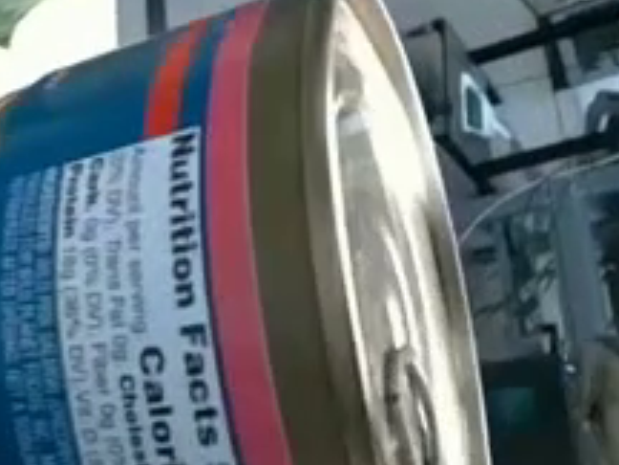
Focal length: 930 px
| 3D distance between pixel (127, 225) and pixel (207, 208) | 0.9 centimeters |
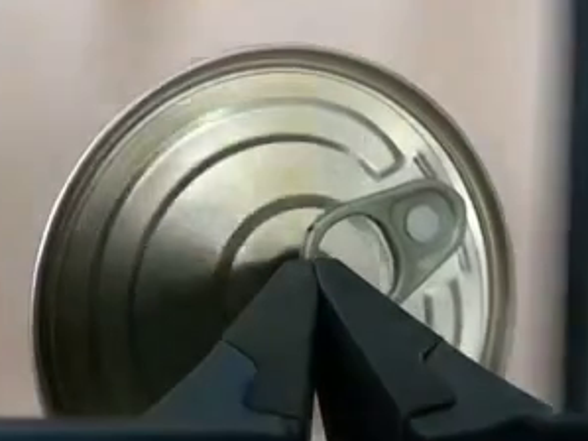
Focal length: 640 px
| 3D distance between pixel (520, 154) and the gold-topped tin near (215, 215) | 8.8 centimeters |
